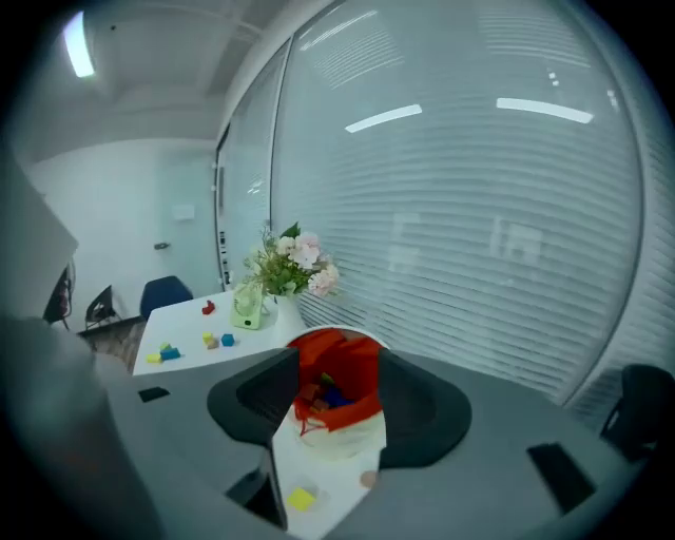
Estimate the real-world distance between the spot at pixel [466, 278] and the spot at pixel [436, 293].
A: 31.2 cm
B: 14.6 cm
C: 66.6 cm
D: 6.9 cm
D
Estimate the real-world distance between the spot at pixel [319, 405] and the spot at pixel [435, 181].
A: 49.1 cm
B: 24.9 cm
C: 96.6 cm
A
Estimate the real-world distance between the spot at pixel [211, 229] and the spot at pixel [353, 256].
A: 443.7 cm
B: 238.6 cm
B
From where this photo was taken, how far away is the spot at pixel [436, 293]?
A: 138.6 cm
B: 298.9 cm
C: 29.8 cm
D: 64.2 cm
C
Where along the depth axis is the spot at pixel [319, 405], counting from the camera?
A: 26.2 cm
B: 8.0 cm
C: 4.4 cm
D: 14.5 cm
A
Please identify which of the spot at pixel [201, 345] and the spot at pixel [435, 181] is nearest the camera.
A: the spot at pixel [201, 345]
B: the spot at pixel [435, 181]
B
